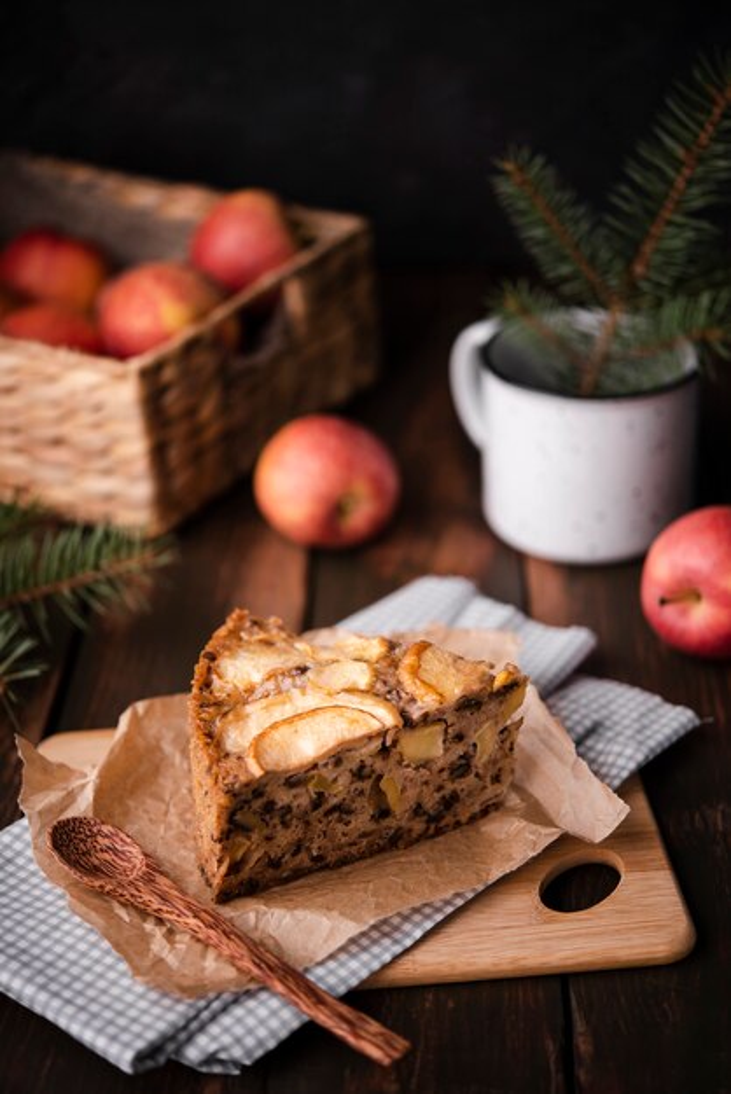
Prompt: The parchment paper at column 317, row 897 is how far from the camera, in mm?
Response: It's about 813 mm away.

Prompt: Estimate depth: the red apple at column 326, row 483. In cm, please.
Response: Depth: 104.5 cm.

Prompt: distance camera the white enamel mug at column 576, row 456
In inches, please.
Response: Somewhere near 39.3 in.

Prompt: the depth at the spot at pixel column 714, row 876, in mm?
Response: It's about 829 mm away.

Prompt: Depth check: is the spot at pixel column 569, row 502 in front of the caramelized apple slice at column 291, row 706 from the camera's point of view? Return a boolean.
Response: false

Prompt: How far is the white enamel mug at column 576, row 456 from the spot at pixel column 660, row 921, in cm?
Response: approx 26.4 cm

